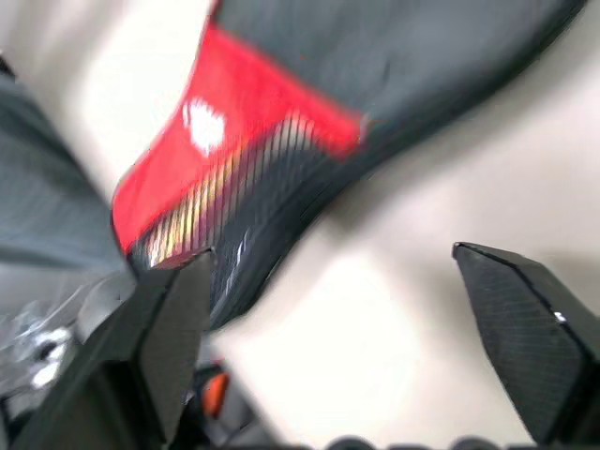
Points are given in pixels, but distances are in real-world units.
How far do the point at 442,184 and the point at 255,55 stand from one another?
107mm

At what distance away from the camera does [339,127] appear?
0.477ft

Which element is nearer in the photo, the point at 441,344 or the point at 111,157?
the point at 441,344

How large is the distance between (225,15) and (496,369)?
19.9 cm

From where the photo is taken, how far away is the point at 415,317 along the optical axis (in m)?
0.132

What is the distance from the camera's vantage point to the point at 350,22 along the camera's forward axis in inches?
6.13

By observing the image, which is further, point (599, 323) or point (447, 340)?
point (447, 340)

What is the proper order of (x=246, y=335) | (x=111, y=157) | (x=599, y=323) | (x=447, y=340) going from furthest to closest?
(x=111, y=157), (x=246, y=335), (x=447, y=340), (x=599, y=323)

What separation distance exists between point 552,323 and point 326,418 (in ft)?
0.340

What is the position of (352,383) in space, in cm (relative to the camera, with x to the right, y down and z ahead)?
(2.2, 6.1, 14.0)

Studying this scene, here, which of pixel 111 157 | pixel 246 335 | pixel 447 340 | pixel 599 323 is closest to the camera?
pixel 599 323

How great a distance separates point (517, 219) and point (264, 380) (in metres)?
0.119

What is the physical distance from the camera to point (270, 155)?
15.4 centimetres

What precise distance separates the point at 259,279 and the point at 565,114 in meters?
0.125

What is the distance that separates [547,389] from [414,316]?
0.215 feet

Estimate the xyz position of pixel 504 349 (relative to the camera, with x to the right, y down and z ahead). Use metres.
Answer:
(0.046, 0.027, 0.080)

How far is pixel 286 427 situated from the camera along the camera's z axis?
0.500 ft

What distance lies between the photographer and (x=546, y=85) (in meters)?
0.123

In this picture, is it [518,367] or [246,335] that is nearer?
[518,367]

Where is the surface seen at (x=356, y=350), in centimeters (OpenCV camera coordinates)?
(2.4, 4.8, 14.2)

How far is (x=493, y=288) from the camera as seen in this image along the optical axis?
0.279 ft

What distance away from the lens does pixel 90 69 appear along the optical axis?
288 mm

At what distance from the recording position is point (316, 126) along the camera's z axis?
0.149 meters
